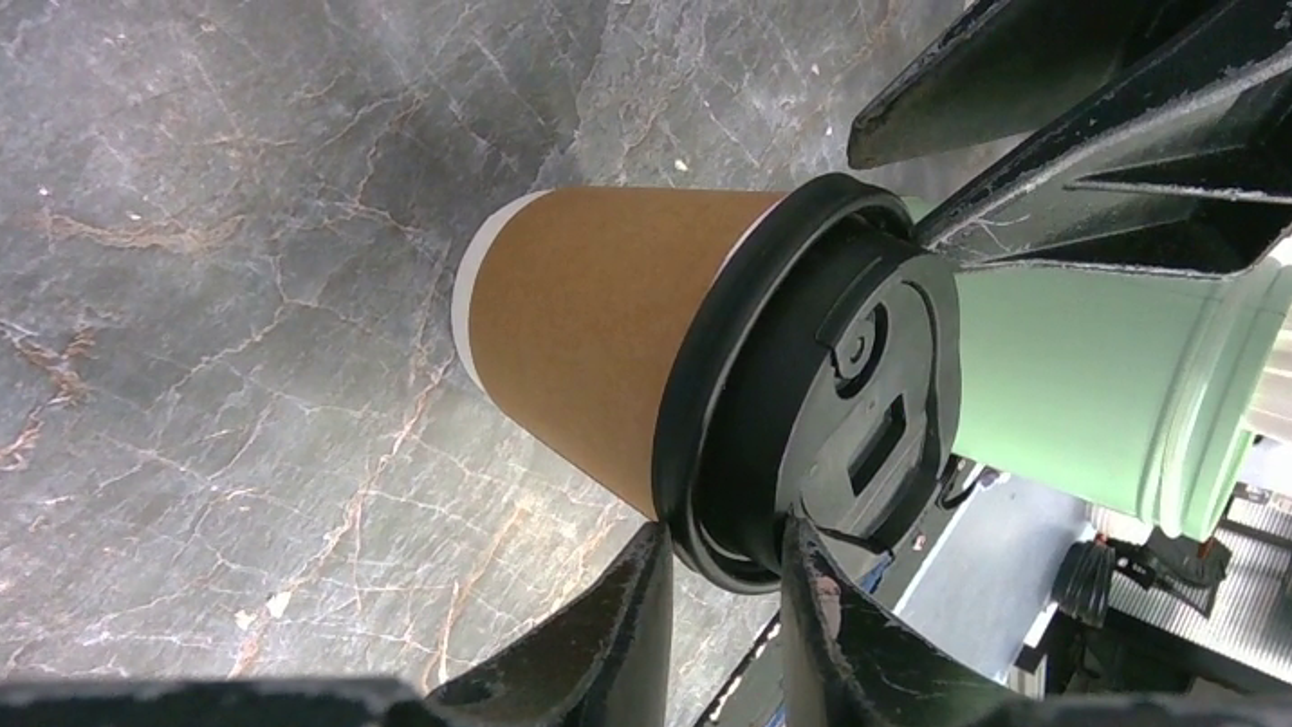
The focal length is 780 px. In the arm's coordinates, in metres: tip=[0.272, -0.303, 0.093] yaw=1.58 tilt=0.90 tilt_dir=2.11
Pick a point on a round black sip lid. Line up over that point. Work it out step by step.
Round black sip lid: pixel (805, 424)
Spot straight below the gripper: (720, 532)
Error right in the image ≈ 0.005 m
Error up in the image ≈ 0.025 m
Image right, in the arm's axes = (cos(yaw), sin(yaw)) = (cos(1.58), sin(1.58)) = (-0.009, 1.000)
Image up, in the arm's axes = (-sin(yaw), cos(yaw)) = (-1.000, -0.009)
Move = error right × image right + error up × image up = 0.005 × (-0.009, 1.000) + 0.025 × (-1.000, -0.009) = (-0.025, 0.005) m
Goal = tip + move = (0.272, -0.303) + (-0.025, 0.005) = (0.247, -0.298) m
Length of the move = √((-0.025)² + 0.005²) = 0.025 m
Lined up before moving (within 0.02 m)? 0.025 ≥ 0.02, so no
